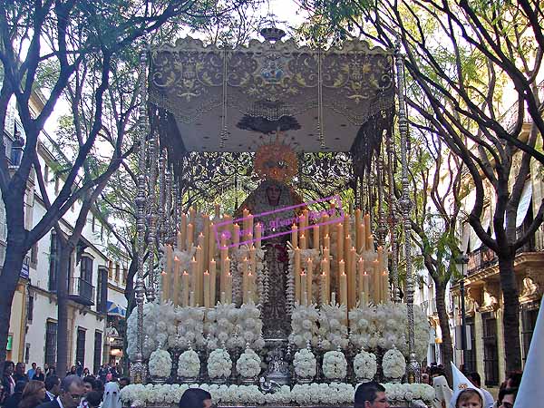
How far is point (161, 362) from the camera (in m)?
7.744
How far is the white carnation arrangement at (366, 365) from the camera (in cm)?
777.7
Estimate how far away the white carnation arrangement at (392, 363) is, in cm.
786.7
